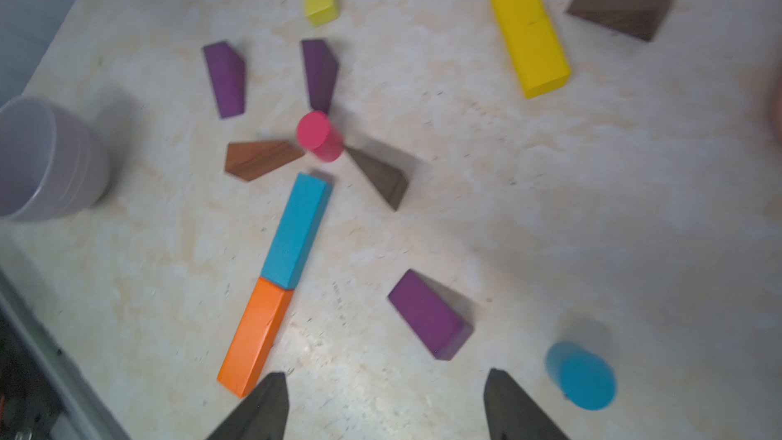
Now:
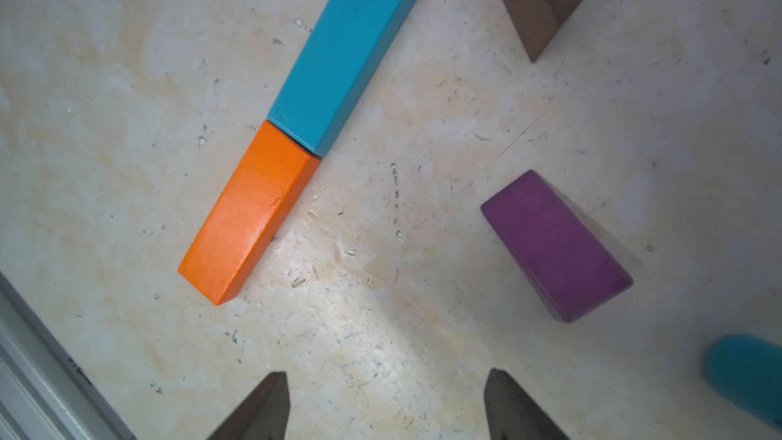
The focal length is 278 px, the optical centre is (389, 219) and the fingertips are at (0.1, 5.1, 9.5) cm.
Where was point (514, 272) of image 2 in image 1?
[415, 334]
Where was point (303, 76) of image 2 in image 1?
[276, 249]
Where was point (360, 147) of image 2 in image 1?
[315, 277]
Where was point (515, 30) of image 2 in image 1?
[382, 197]
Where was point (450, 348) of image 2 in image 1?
[389, 396]
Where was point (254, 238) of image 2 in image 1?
[259, 348]
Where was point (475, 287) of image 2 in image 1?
[396, 349]
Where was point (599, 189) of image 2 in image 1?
[450, 271]
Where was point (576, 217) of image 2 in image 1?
[436, 292]
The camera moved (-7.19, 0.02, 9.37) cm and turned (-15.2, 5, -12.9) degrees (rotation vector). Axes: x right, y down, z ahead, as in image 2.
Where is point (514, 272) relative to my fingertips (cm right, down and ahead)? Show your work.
Match in image 1: (415, 334)
Lens distortion: small
Corrected for the turn = (415, 334) rotated by (15.2, -5, 12.9) degrees = (373, 255)
Shift in x = 373 - 514 = -141 px
Pixels from centre = 373 - 389 = -16 px
Depth = (focal length · move right - pixels from centre · move ahead) / shift = (278 · (-7.19) - (-16) · 9.37) / (-141) = (-1998.82 - (-149.92)) / (-141) = -1848.9 / (-141) = 13.1 cm
Right of the camera ≈ 5.9 cm
Down from the camera ≈ 2.3 cm
Offset = (right, down, depth) - fingertips = (5.9, 2.3, 13.1) - (0.1, 5.1, 9.5) = (5.8, -2.8, 3.6) cm
Would the fingertips close on that exact spot? no
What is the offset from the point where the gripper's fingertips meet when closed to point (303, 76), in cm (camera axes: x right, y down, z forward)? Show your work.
Match in image 1: (276, 249)
Lens distortion: small, but non-square pixels can throw off triangulation
Depth by eye ≈ 12.8 cm
Right of the camera ≈ -3.9 cm
Down from the camera ≈ -6.1 cm
Offset = (right, down, depth) - fingertips = (-3.9, -6.1, 12.8) - (0.1, 5.1, 9.5) = (-4.0, -11.2, 3.3) cm
Would the fingertips close on that exact spot? no
